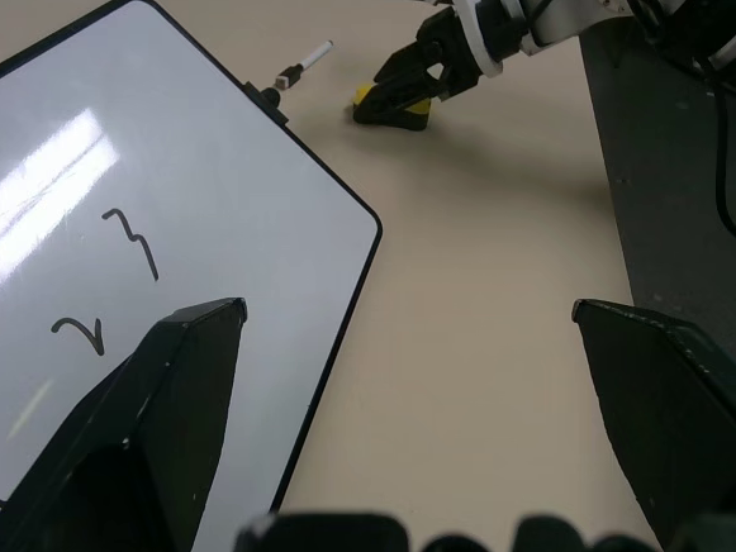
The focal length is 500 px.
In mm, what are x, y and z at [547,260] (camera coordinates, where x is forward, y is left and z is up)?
(342, -123, 11)

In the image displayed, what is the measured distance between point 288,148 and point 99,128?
0.10 meters

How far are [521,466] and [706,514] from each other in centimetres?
18.9

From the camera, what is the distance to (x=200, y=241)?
0.23 m

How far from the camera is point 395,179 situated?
1.267ft

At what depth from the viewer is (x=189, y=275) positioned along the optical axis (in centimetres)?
21.7

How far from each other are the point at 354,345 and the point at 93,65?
18.6 centimetres

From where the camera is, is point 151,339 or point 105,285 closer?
point 151,339

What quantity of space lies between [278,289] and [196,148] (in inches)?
3.12

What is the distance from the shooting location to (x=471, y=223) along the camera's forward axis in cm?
36.1

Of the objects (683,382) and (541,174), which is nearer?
(683,382)

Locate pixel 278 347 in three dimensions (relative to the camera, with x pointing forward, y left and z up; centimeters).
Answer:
(23.5, 4.2, -3.4)

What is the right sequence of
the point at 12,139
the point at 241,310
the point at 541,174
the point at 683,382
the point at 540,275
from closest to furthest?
the point at 683,382
the point at 241,310
the point at 12,139
the point at 540,275
the point at 541,174

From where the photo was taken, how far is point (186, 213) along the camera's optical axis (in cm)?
22.7

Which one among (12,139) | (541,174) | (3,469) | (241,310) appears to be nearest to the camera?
(241,310)

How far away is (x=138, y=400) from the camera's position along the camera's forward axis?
6.3 cm

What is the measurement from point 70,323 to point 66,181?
58 mm

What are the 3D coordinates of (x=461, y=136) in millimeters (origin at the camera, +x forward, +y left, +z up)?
(433, -81, 121)

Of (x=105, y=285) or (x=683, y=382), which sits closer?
(x=683, y=382)

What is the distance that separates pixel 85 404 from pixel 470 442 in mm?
214

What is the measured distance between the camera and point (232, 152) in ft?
0.84

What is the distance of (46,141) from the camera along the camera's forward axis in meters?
0.20

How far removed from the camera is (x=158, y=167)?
225 millimetres
